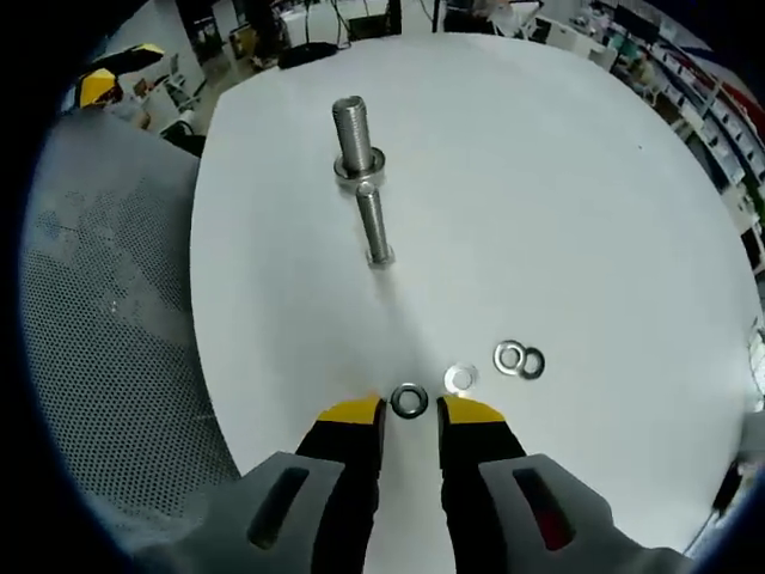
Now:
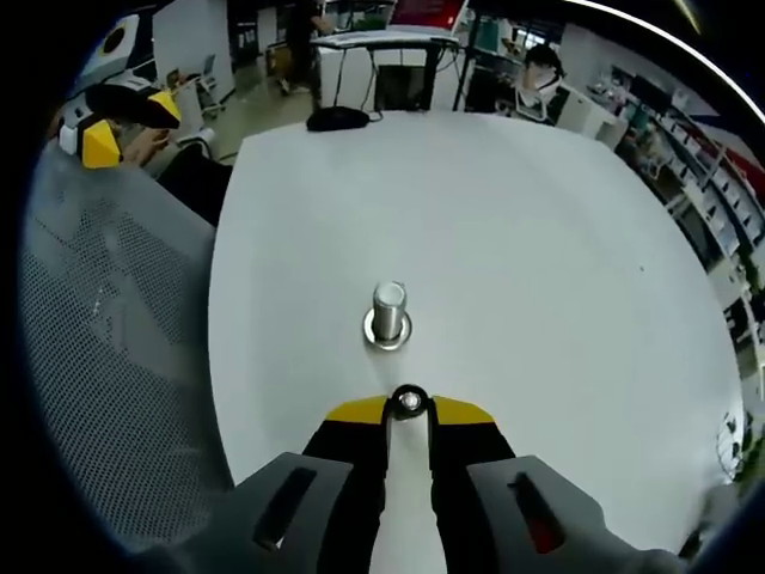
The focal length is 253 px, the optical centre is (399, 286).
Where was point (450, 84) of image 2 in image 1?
[421, 24]
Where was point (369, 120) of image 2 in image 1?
[339, 48]
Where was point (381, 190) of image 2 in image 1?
[354, 89]
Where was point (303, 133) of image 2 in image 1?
[275, 73]
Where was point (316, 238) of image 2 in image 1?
[292, 133]
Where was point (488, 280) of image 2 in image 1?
[471, 135]
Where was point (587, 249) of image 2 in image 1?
[577, 122]
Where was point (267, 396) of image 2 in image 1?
[243, 274]
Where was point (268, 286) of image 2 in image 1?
[247, 179]
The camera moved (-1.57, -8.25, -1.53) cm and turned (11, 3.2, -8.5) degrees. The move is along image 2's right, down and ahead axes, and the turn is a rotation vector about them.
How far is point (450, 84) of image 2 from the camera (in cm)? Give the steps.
Same point in image 1: (421, 24)
Lens distortion: too large to triangulate
Estimated depth: about 165.9 cm
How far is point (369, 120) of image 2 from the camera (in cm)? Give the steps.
Same point in image 1: (339, 48)
Lens distortion: too large to triangulate
Estimated depth: about 39.7 cm
